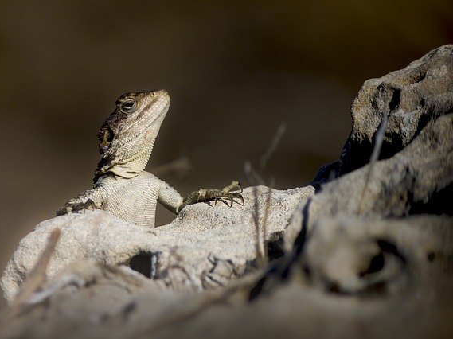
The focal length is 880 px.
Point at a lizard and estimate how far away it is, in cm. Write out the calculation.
Location: (131, 163)
Opposite edges: (117, 99), (154, 225)
Apparent span = sqrt((154 - 117)^2 + (225 - 99)^2) = 131 px
Actual span: about 6.0 cm
Distance from the camera = focal length * actual span / apparent span = 880 * 6.0 / 131 = 40.3 cm
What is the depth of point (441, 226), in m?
0.227
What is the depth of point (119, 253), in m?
0.289
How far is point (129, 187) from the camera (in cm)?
39.5
